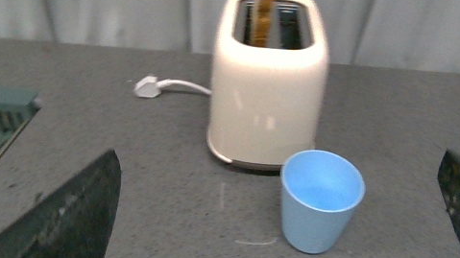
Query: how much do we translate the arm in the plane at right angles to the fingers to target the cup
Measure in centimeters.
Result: right 8.3 centimetres; down 22.7 centimetres
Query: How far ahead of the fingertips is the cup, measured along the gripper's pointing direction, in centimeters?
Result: 22.9 centimetres
